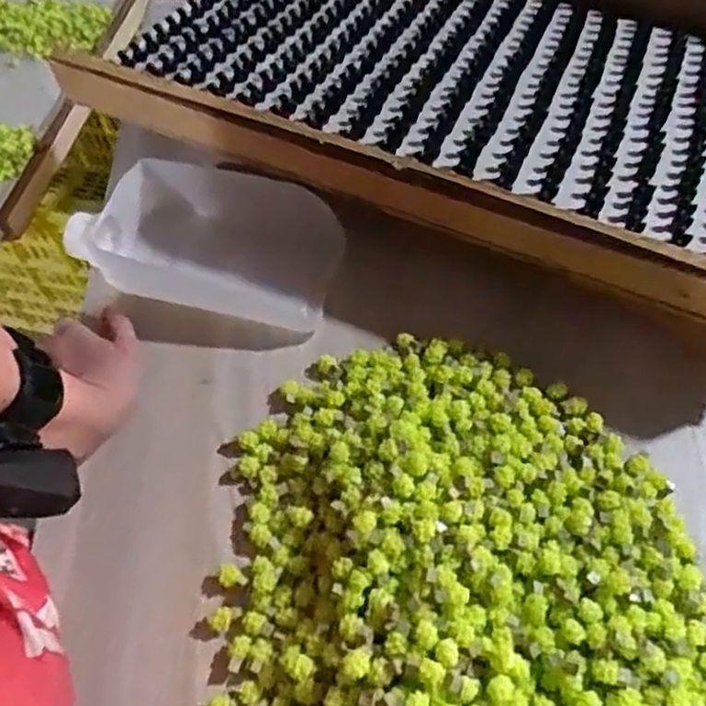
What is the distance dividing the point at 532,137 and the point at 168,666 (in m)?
0.465

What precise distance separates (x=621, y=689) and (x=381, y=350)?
10.21 inches

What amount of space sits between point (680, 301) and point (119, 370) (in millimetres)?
380

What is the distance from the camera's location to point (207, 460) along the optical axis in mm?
490

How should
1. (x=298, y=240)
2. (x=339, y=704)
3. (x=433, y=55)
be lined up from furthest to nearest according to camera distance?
(x=433, y=55), (x=298, y=240), (x=339, y=704)

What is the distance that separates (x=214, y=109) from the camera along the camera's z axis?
522 millimetres

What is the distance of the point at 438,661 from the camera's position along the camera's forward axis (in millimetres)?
377

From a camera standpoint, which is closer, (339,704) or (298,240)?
(339,704)

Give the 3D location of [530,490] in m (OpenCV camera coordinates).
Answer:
(0.114, 0.088, 0.453)

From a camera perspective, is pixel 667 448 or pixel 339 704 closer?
pixel 339 704

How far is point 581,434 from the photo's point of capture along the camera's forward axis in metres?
0.480

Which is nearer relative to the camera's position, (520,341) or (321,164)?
(321,164)

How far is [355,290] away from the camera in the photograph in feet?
1.967

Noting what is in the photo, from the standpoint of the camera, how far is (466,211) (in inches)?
19.32

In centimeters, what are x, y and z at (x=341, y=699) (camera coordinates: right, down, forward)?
(-0.6, 18.2, 38.0)

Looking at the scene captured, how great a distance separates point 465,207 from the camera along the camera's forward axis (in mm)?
490

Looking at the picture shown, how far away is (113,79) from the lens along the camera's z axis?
542 mm

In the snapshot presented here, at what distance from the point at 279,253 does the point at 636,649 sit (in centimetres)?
36.9

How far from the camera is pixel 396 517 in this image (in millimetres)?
424

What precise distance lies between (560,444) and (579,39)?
443 millimetres

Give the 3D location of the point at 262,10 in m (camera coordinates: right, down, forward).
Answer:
(-0.085, -0.320, 0.645)

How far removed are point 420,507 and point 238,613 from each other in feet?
0.409

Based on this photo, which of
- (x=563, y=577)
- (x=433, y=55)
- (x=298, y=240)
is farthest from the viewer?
(x=433, y=55)
